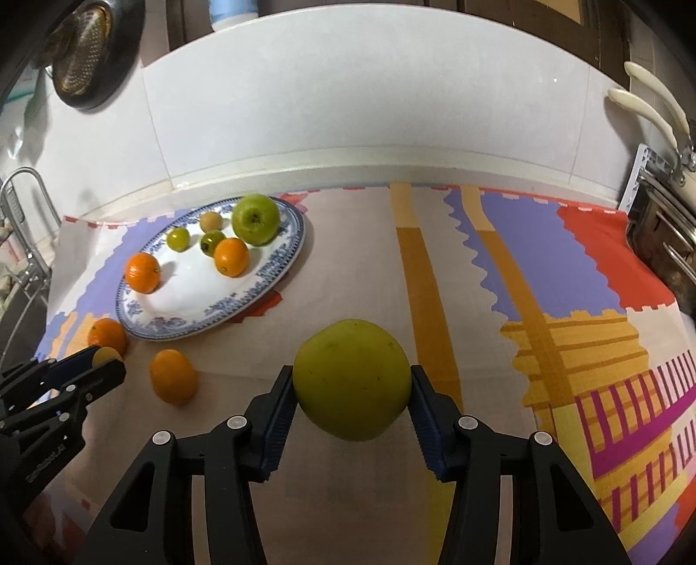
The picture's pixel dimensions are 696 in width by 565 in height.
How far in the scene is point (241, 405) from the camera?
0.473ft

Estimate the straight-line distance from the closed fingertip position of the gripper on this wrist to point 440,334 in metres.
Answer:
0.074

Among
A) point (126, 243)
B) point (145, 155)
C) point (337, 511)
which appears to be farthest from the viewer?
point (126, 243)

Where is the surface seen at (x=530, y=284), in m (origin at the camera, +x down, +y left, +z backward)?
(-0.013, -0.159, -0.199)

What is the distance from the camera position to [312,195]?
29.8 cm

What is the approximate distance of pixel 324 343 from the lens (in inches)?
3.80

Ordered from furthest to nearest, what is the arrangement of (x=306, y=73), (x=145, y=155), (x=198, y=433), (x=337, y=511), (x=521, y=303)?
(x=145, y=155) > (x=306, y=73) > (x=521, y=303) > (x=198, y=433) > (x=337, y=511)

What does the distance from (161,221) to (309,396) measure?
37.9 centimetres

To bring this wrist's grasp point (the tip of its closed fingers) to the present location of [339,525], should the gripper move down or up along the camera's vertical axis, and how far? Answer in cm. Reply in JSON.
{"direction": "down", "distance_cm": 7.5}

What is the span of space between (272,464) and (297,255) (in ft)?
0.567

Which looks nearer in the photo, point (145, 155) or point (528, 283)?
point (528, 283)

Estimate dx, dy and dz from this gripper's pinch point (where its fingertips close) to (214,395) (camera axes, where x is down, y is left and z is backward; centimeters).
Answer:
(2.6, 9.0, -1.9)

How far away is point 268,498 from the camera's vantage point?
0.106 metres

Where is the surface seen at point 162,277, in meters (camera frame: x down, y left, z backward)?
(-0.023, 0.199, -0.229)

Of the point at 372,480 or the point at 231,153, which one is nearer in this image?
the point at 372,480

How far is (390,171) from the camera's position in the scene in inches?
11.25

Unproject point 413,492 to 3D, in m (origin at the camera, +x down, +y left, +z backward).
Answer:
(0.098, -0.031, -0.107)

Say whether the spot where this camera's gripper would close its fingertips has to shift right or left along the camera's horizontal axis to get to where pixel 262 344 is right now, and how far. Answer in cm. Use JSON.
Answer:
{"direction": "left", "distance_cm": 6.2}

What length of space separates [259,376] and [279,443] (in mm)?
88

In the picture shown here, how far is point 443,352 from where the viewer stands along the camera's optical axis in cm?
16.3

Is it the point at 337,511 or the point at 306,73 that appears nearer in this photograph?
the point at 337,511

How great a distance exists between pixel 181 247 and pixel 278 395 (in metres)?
0.249

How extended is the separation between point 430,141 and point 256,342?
284 mm

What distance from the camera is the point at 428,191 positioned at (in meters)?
0.292

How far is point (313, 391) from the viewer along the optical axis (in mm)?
92

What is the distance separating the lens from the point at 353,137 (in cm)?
27.1

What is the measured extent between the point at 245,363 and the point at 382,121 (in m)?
0.281
